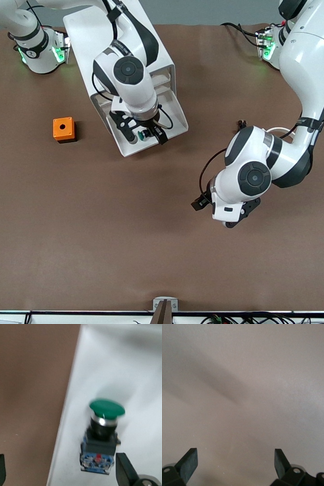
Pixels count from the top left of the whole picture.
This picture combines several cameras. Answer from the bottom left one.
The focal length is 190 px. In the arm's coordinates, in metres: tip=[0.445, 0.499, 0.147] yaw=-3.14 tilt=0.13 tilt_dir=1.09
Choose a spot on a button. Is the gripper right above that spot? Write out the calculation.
Button: at (102, 433)
Going straight down, the gripper lands at: (70, 405)
Error right in the picture ≈ 0.047 m
Error up in the picture ≈ -0.023 m
Picture right, in the arm's axes = (cos(yaw), sin(yaw)) = (cos(-3.14), sin(-3.14)) = (-1.000, -0.002)
Picture up, in the arm's axes = (-sin(yaw), cos(yaw)) = (0.002, -1.000)
Move = error right × picture right + error up × picture up = 0.047 × (-1.000, -0.002) + (-0.023) × (0.002, -1.000) = (-0.047, 0.023) m
Goal = tip + move = (0.445, 0.499) + (-0.047, 0.023) = (0.398, 0.522) m
Length of the move = √((-0.047)² + 0.023²) = 0.052 m
Lined up (within 0.02 m)? 0.052 ≥ 0.02, so no
